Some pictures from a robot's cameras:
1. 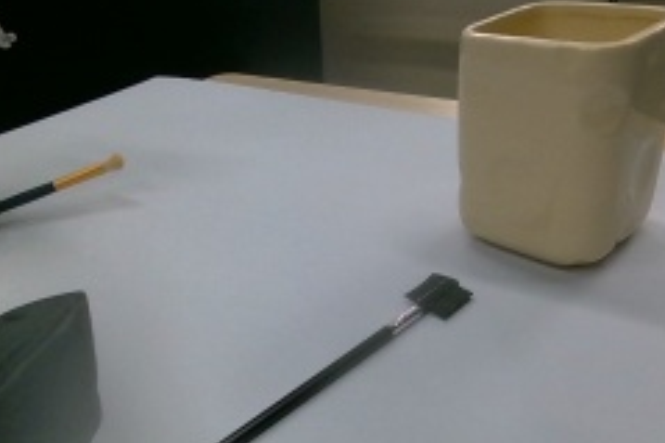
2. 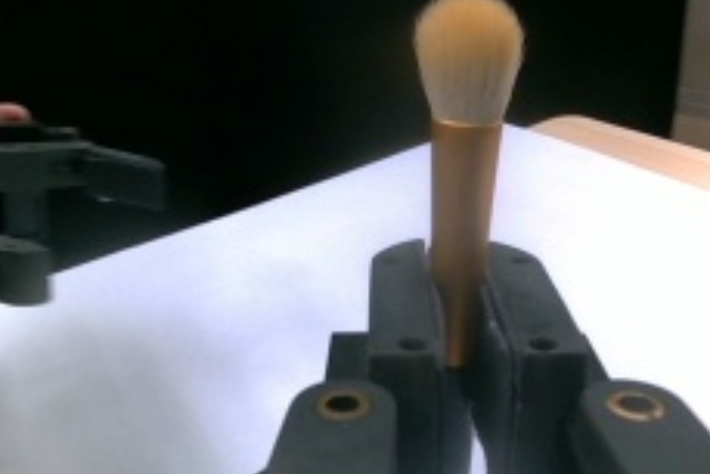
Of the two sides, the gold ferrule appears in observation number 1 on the left.
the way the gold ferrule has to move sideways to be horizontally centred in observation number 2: left.
